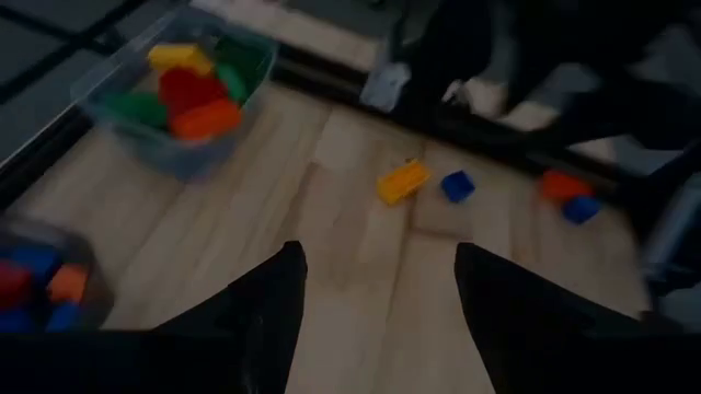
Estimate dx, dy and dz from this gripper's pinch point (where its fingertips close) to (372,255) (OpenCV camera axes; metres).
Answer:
(0.012, 0.043, 0.292)

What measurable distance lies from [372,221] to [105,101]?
0.30 meters

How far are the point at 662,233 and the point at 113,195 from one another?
0.69 metres

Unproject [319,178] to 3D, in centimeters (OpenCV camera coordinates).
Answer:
(-4.2, -2.7, 44.3)

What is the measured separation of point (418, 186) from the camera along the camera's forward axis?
459 mm

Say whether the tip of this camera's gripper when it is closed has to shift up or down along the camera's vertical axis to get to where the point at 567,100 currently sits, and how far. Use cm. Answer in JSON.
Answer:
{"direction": "up", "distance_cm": 9.7}

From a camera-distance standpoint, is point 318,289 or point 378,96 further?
point 378,96

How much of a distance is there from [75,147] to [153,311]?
21.7cm

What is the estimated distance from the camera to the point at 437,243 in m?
0.43

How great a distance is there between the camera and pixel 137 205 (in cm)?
37.1

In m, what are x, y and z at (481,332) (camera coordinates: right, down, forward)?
(0.032, 0.033, 0.089)

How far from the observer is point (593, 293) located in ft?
1.45

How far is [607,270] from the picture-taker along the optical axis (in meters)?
0.47

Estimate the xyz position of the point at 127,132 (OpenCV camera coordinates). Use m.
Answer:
(-0.224, -0.067, 0.349)

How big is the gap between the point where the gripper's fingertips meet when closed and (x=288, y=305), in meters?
0.04

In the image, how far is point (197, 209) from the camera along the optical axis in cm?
38.4

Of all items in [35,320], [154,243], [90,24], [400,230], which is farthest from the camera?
[90,24]

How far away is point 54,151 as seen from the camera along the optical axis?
0.37 m

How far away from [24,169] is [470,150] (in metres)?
0.53

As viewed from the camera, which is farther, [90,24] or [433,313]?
[90,24]

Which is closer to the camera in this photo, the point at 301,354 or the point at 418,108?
the point at 301,354

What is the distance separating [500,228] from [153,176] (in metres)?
0.43

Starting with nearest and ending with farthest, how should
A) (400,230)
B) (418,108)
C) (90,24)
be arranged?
(400,230)
(418,108)
(90,24)

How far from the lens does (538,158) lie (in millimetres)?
534

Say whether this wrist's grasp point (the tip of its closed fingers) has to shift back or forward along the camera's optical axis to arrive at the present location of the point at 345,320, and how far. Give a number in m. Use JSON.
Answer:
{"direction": "forward", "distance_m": 0.246}

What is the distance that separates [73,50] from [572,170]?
6.396ft

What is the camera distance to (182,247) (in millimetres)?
358
